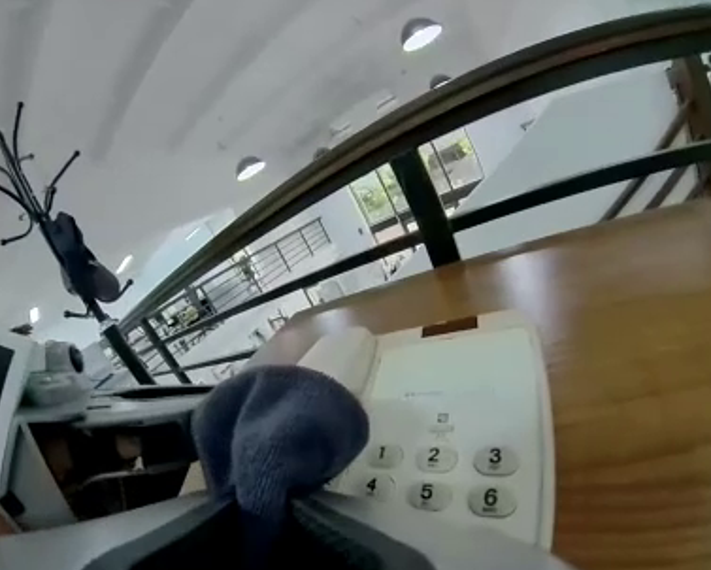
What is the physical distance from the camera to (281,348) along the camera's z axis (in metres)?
0.56

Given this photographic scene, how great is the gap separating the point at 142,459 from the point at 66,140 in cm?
527.2

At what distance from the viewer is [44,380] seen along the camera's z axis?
72 millimetres

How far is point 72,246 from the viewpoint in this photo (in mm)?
606

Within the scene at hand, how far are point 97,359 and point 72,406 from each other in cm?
245.0

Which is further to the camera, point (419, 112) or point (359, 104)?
point (359, 104)

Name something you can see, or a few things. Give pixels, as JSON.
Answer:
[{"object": "dark blue cloth", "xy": [274, 419]}, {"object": "telephone", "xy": [462, 416]}]

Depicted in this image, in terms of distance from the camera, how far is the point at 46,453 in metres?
0.06

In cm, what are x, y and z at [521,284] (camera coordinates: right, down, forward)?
(22.5, -0.8, 39.5)

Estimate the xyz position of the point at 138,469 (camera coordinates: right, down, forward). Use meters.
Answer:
(-0.092, 0.080, 0.084)

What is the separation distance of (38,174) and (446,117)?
5353 mm

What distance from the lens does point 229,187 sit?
5871 millimetres

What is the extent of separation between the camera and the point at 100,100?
2775 mm

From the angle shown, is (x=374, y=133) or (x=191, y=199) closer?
(x=374, y=133)

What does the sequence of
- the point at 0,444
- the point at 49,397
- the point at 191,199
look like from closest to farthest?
the point at 0,444
the point at 49,397
the point at 191,199

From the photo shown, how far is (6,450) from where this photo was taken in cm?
3.9

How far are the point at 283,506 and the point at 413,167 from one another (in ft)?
2.00

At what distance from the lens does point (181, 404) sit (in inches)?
4.31
